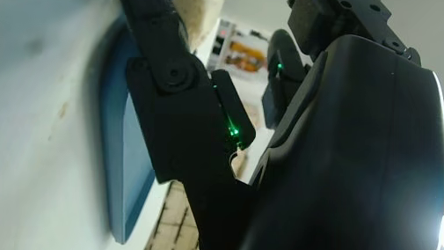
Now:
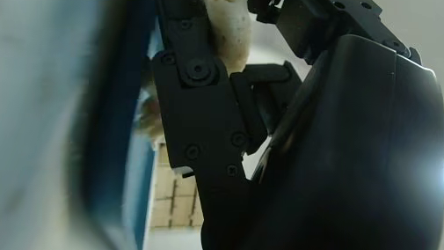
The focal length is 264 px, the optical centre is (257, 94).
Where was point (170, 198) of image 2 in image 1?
[177, 225]
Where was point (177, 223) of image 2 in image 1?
out of view
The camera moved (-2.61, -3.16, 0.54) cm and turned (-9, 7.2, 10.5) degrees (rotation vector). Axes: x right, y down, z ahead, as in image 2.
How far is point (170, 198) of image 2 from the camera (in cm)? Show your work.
Same point in image 1: (177, 225)
Lens distortion: small
Without the rotation = (177, 225) rotated by (9, -7.2, -10.5) degrees = (167, 196)
Shift in x = 167 - 170 = -3 px, too small to triangulate
Depth: about 373.7 cm
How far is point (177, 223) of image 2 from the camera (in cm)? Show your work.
Same point in image 1: out of view, so can't triangulate
Depth: about 389.0 cm
